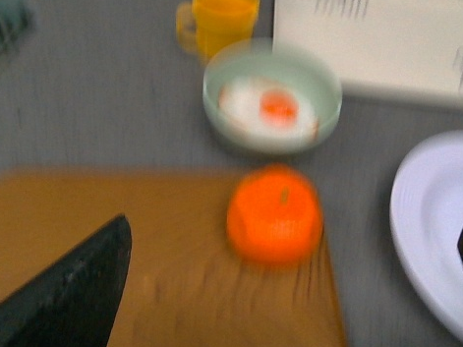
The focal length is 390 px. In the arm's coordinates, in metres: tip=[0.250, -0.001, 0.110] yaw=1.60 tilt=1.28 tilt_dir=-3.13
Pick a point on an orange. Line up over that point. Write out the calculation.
Orange: pixel (275, 216)
Where the gripper would land: below the image
Offset right in the image ≈ 0.018 m
Offset up in the image ≈ 0.110 m
Image right, in the arm's axes = (cos(yaw), sin(yaw)) = (cos(1.60), sin(1.60)) = (-0.029, 1.000)
Image up, in the arm's axes = (-sin(yaw), cos(yaw)) = (-1.000, -0.029)
Move = offset right × image right + offset up × image up = 0.018 × (-0.029, 1.000) + 0.110 × (-1.000, -0.029) = (-0.111, 0.015) m
Target = tip + move = (0.250, -0.001) + (-0.111, 0.015) = (0.139, 0.014) m
Length of the move = √((-0.111)² + 0.015²) = 0.112 m
Lined up to begin with (within 0.02 m)? 0.112 ≥ 0.02, so no
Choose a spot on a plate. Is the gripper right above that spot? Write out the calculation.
Plate: pixel (451, 212)
Where the gripper would land: below the image
Offset right in the image ≈ 0.199 m
Offset up in the image ≈ 0.167 m
Image right, in the arm's axes = (cos(yaw), sin(yaw)) = (cos(1.60), sin(1.60)) = (-0.029, 1.000)
Image up, in the arm's axes = (-sin(yaw), cos(yaw)) = (-1.000, -0.029)
Move = offset right × image right + offset up × image up = 0.199 × (-0.029, 1.000) + 0.167 × (-1.000, -0.029) = (-0.173, 0.194) m
Target = tip + move = (0.250, -0.001) + (-0.173, 0.194) = (0.077, 0.193) m
Length of the move = √((-0.173)² + 0.194²) = 0.260 m
Lined up (within 0.02 m)? 0.260 ≥ 0.02, so no
